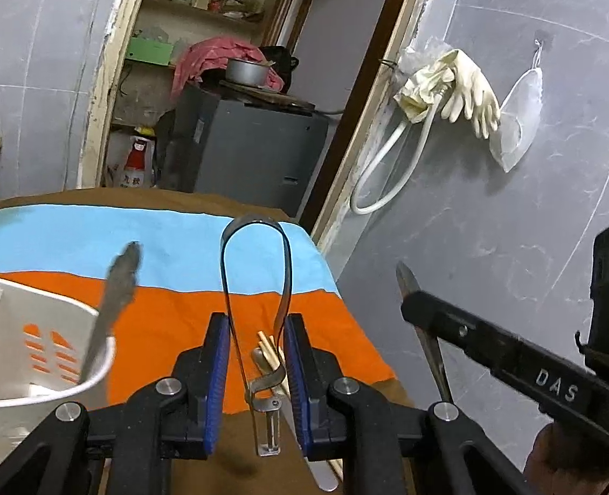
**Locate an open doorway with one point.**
column 250, row 80

